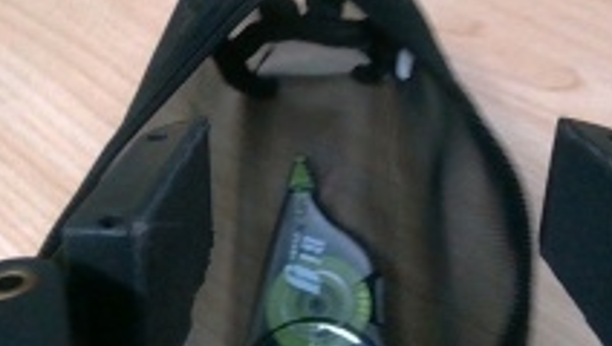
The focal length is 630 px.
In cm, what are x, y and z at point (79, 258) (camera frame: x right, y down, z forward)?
(-2.6, 1.0, 7.2)

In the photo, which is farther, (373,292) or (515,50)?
(515,50)

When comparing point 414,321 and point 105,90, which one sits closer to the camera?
point 414,321

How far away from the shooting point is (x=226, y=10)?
182 mm

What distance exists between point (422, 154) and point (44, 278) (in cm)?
16.9

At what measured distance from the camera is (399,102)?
231mm

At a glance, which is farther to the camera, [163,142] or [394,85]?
[394,85]

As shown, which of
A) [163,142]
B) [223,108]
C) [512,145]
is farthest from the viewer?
[223,108]

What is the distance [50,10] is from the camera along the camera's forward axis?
0.888 feet

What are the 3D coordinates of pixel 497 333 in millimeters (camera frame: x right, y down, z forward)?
(58, 48, 191)

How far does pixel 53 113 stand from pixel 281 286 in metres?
0.120

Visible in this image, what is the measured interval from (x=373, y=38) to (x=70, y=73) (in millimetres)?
125

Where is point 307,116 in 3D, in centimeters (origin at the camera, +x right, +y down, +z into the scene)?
(0.1, -2.1, 23.3)

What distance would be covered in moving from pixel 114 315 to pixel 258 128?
0.163 metres

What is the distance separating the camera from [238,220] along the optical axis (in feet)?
0.719

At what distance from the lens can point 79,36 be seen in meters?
0.263

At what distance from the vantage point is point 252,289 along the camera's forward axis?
0.208 meters

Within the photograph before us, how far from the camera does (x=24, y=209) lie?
23.1 centimetres

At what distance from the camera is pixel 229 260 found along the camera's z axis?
213mm

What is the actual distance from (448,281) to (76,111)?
155mm

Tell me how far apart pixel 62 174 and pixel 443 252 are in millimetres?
141

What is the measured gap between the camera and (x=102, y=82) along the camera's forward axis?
251 millimetres

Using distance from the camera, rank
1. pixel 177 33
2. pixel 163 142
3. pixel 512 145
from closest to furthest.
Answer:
pixel 163 142, pixel 177 33, pixel 512 145
